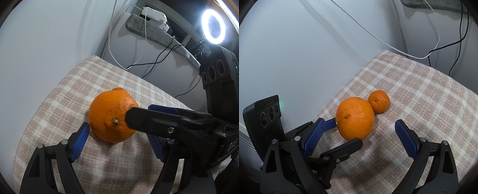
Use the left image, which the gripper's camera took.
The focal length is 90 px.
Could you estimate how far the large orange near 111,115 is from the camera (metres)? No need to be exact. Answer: 0.10 m
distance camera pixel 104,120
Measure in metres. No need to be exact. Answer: 0.10 m
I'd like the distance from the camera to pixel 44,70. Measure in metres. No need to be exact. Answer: 0.10 m
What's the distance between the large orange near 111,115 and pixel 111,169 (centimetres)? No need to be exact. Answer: 8 cm
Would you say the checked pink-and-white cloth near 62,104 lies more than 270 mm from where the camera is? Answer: nope
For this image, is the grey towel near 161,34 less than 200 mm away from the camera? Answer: nope
